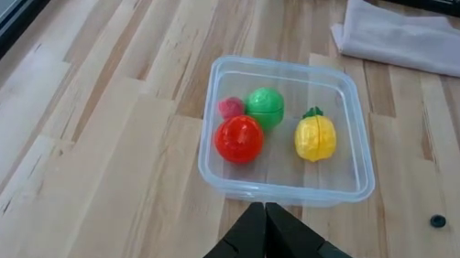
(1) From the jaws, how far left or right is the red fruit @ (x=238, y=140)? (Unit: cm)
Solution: 1.5 cm left.
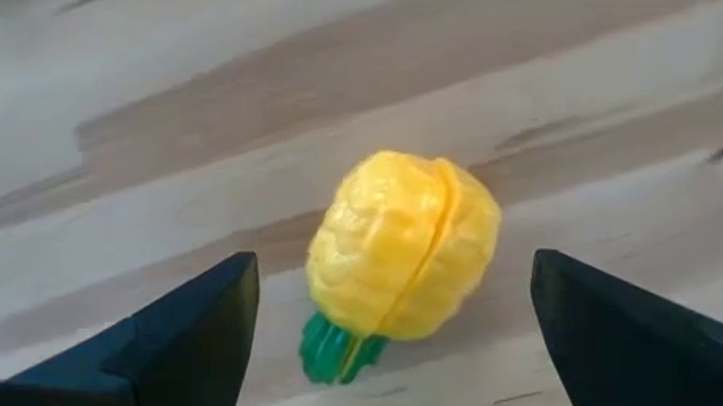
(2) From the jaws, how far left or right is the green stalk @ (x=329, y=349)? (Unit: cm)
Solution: 1.7 cm left.
